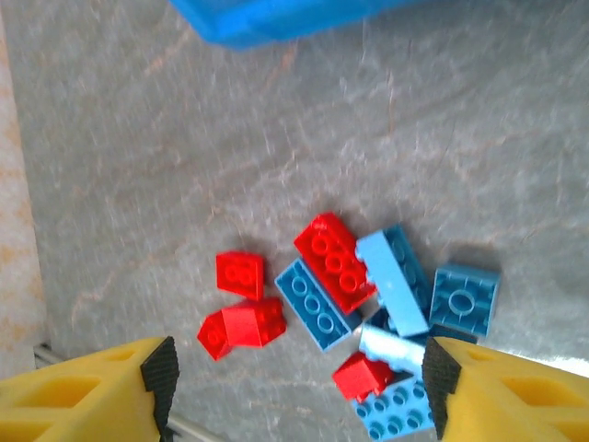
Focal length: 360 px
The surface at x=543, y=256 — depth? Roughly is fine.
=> 20 centimeters
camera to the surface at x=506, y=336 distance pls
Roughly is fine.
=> 21 centimeters
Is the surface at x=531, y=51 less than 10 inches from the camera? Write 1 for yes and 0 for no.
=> 1
